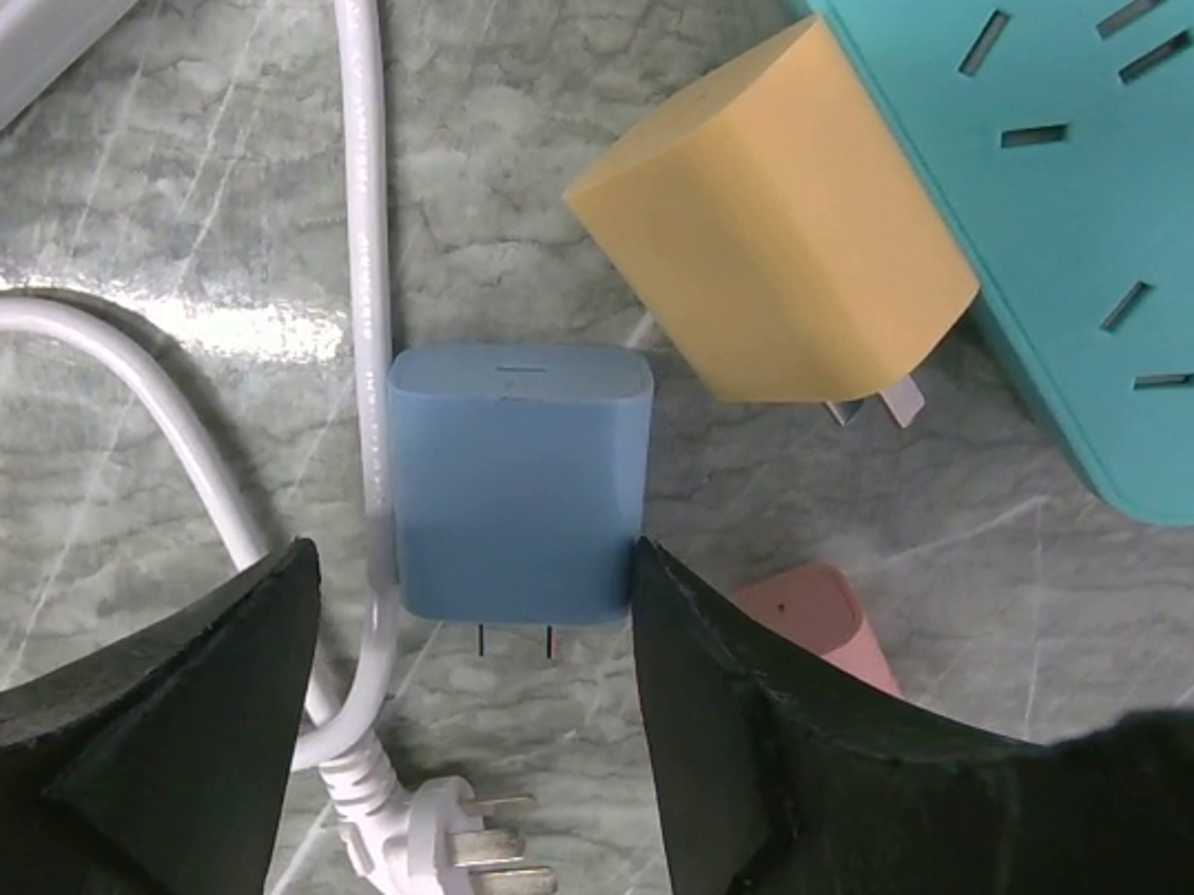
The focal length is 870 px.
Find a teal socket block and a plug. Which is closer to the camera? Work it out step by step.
Teal socket block: at (517, 439), depth ≈ 13.5 cm
Plug: at (424, 847), depth ≈ 17.5 cm
Depths: 13.5 < 17.5
Closer: teal socket block
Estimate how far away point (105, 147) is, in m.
0.146
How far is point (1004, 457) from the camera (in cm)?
16.1
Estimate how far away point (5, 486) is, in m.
0.173
